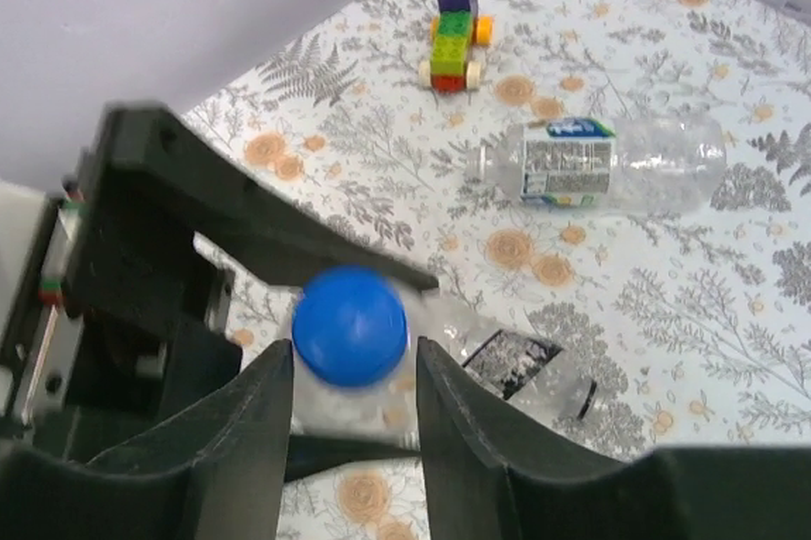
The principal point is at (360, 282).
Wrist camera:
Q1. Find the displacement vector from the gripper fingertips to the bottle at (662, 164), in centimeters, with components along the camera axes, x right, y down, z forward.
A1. (23.7, -11.1, 27.9)

